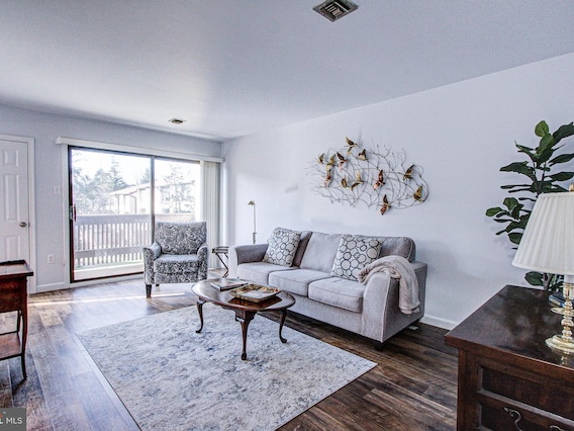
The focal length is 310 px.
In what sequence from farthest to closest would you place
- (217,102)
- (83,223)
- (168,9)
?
(83,223) → (217,102) → (168,9)

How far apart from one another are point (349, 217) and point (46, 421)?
3.28 meters

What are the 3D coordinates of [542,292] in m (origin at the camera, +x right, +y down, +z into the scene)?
(1.38, 0.42, 1.72)

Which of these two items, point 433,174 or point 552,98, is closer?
point 552,98

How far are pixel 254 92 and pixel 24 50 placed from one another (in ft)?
6.32

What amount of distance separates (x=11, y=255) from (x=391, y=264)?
457cm

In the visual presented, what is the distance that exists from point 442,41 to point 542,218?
1780 mm

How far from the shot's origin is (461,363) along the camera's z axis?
111 centimetres

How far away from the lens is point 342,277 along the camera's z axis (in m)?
3.23

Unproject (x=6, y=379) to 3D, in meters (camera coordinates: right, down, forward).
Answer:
(-1.90, 1.11, 2.05)

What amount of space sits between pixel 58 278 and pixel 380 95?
15.7 ft

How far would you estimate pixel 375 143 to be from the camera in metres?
3.66

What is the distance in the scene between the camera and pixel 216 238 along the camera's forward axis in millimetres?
5950

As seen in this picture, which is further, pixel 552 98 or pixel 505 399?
pixel 552 98

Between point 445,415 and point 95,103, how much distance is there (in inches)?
176

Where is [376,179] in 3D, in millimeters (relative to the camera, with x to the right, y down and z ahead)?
(1036, -417, 3635)

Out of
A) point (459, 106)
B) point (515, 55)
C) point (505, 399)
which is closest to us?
point (505, 399)

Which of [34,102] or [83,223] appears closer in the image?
[34,102]

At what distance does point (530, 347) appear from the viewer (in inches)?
41.1

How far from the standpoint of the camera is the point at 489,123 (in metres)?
2.85

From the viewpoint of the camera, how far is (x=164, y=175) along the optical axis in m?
5.32

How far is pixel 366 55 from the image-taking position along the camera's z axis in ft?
8.07

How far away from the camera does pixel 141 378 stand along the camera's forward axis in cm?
212
